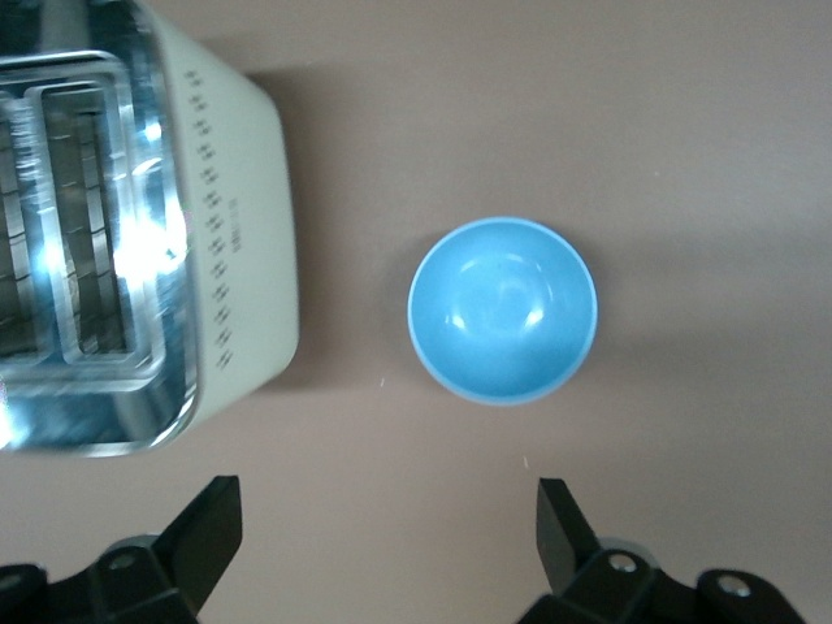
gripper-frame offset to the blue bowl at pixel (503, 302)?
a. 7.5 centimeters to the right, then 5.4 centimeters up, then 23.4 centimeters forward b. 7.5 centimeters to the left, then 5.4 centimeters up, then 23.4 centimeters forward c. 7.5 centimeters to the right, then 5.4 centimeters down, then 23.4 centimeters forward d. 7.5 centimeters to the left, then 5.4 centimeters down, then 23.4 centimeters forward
a.

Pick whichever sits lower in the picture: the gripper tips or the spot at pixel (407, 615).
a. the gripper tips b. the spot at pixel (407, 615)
b.

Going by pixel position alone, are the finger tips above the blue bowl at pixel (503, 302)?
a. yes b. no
b.

